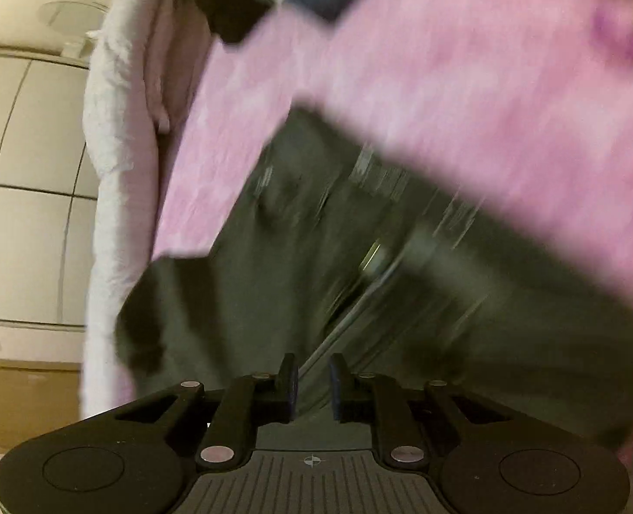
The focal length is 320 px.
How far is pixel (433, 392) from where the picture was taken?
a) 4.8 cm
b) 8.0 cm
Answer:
b
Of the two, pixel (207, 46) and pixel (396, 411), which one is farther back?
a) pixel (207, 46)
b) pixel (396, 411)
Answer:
a
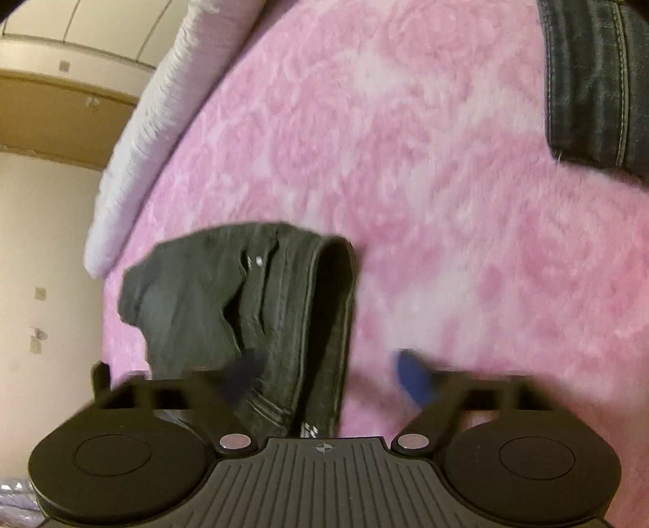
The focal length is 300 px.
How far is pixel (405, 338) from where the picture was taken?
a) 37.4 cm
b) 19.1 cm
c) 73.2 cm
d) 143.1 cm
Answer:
b
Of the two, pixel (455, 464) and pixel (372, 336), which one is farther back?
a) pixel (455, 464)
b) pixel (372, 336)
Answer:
b
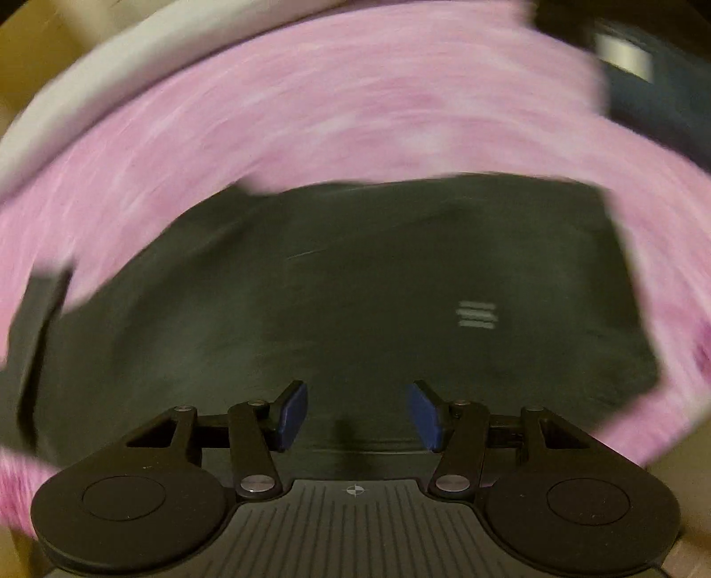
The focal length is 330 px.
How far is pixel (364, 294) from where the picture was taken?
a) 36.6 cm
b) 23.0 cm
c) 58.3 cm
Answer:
b
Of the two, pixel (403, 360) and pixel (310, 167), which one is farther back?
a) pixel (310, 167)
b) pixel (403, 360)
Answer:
a
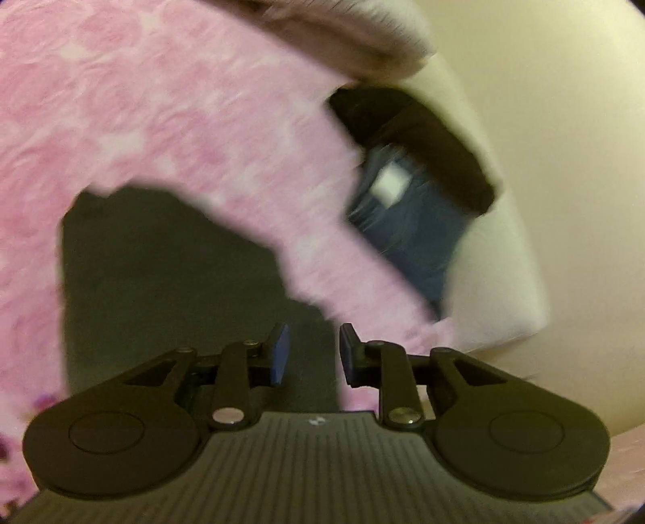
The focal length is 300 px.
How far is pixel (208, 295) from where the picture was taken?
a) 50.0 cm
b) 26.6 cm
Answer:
b
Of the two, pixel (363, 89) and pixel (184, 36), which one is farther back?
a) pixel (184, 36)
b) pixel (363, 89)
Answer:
b
